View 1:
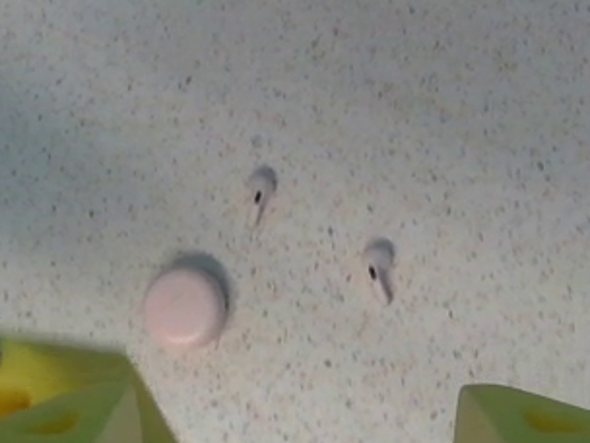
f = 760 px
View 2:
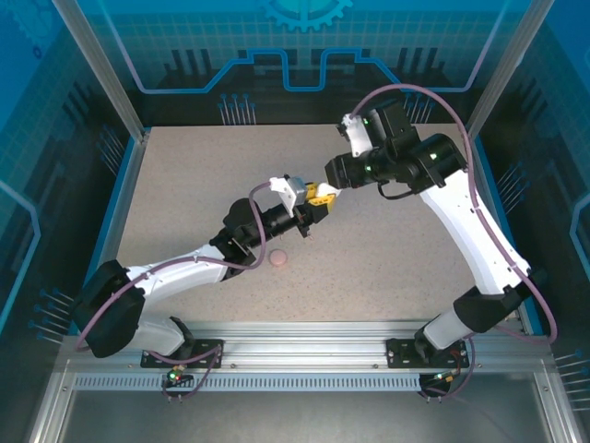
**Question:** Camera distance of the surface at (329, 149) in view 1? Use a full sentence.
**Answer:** The distance between the lens and the surface at (329, 149) in view 1 is 46 cm.

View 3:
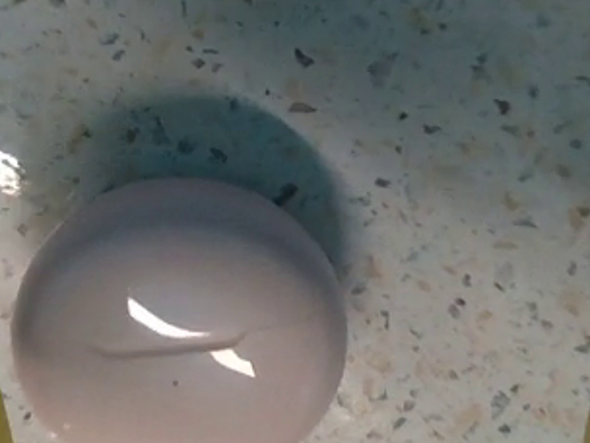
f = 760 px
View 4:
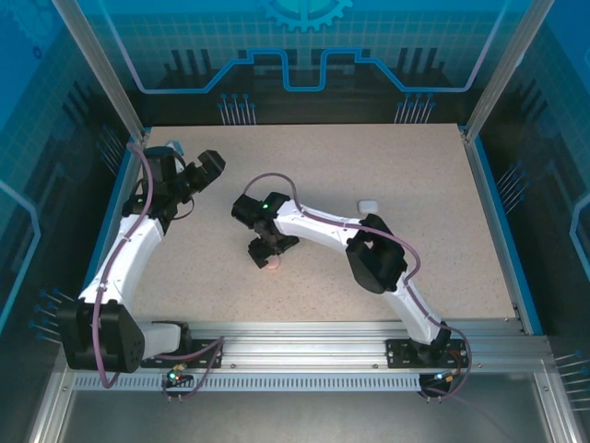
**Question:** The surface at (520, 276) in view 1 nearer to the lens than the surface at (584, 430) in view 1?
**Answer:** No

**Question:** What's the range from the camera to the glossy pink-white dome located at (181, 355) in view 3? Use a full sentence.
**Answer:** The range from the camera to the glossy pink-white dome located at (181, 355) in view 3 is 11 cm.

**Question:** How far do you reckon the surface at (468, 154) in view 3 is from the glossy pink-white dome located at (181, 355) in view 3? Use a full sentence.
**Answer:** Taking depth into account, the surface at (468, 154) in view 3 and the glossy pink-white dome located at (181, 355) in view 3 are 5 cm apart.

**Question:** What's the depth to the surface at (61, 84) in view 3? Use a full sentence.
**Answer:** The estimated depth of the surface at (61, 84) in view 3 from the camera is 11 cm.

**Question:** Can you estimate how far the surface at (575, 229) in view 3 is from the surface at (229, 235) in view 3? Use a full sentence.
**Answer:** The real-world distance between the surface at (229, 235) in view 3 and the surface at (575, 229) in view 3 is approximately 6 cm.

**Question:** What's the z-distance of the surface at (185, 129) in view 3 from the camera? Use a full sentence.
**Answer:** The surface at (185, 129) in view 3 is at a depth of 11 cm.

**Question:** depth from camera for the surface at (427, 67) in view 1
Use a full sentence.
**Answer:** The distance from the camera to the surface at (427, 67) in view 1 is 45 cm.

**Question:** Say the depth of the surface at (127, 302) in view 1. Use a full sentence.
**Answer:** The distance from the camera to the surface at (127, 302) in view 1 is 47 cm.

